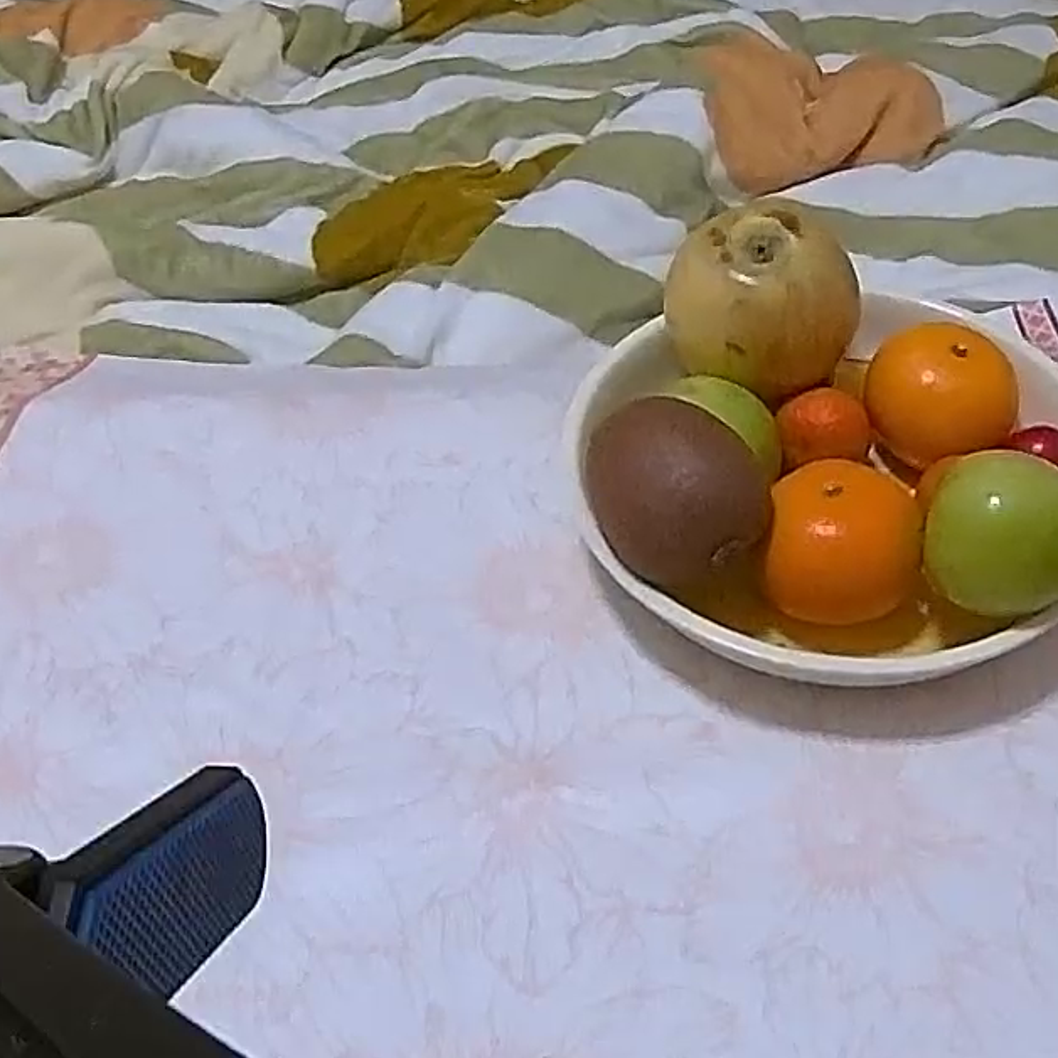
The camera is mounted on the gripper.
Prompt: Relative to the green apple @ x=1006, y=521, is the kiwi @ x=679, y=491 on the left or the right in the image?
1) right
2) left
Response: 2

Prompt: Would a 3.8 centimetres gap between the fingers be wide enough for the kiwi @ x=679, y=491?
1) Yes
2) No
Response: 2

